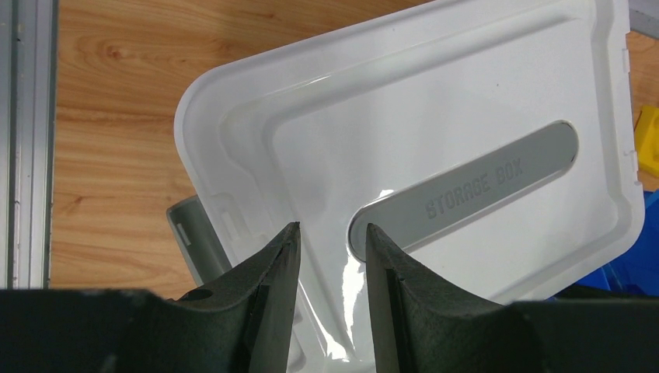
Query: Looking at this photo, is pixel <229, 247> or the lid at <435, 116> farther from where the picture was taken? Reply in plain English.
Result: The lid at <435, 116>.
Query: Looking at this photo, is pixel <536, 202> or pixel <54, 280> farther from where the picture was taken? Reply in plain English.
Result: Pixel <54, 280>.
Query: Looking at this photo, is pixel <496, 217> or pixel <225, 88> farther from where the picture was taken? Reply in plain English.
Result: Pixel <496, 217>.
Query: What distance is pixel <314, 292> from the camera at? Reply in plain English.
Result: Looks like 7.3 inches.
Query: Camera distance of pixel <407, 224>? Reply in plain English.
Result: About 7.6 inches.
